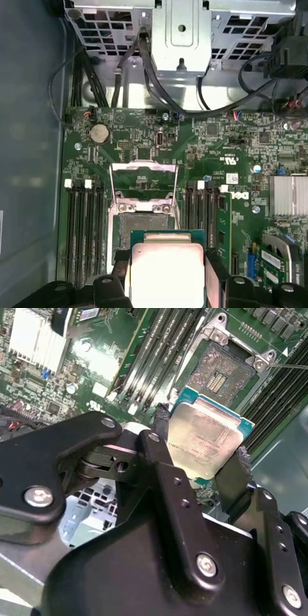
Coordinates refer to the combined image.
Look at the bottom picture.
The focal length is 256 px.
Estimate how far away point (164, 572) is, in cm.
6.3
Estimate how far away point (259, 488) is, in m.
0.126
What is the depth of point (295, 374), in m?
0.236
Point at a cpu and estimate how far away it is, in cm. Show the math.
Position in the image: (208, 440)
Edge pixels: (168, 420), (231, 455)
Apparent size = √((231 - 168)² + (455 - 420)²) = 72 px
Actual size ≈ 4.2 cm
Distance from the camera = focal length × actual size / apparent size = 256 × 4.2 / 72 = 14.9 cm
